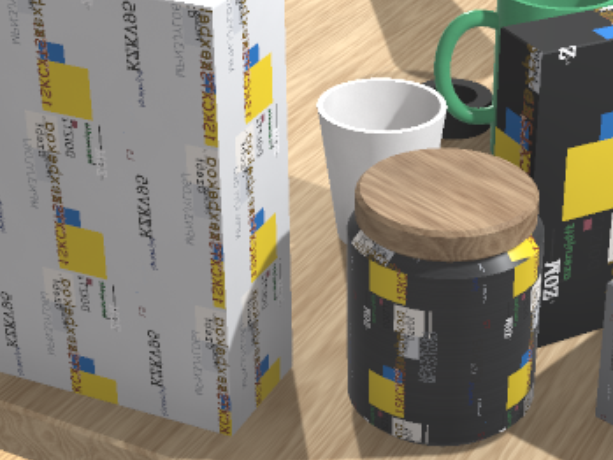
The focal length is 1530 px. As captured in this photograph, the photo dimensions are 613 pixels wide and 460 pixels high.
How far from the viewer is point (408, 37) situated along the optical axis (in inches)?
42.86

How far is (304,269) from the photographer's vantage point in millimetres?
814

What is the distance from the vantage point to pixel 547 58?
0.665 meters

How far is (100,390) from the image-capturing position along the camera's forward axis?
0.713 meters

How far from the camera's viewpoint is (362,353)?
67.4 centimetres

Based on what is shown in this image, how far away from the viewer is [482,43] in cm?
107.9

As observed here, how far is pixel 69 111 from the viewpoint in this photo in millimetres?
644

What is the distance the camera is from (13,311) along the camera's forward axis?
0.715 metres

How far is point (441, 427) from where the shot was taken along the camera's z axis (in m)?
0.668
